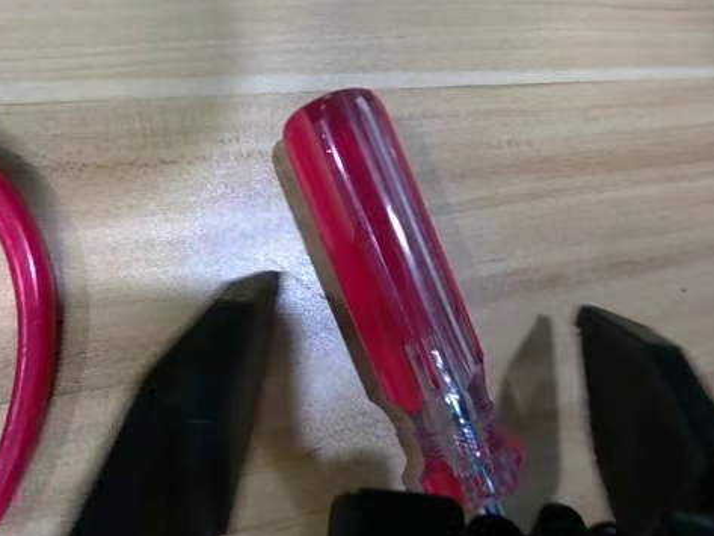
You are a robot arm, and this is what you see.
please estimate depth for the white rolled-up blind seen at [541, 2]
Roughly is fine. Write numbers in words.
not in view
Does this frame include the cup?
no
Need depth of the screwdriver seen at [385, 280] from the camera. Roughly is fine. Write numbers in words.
four inches
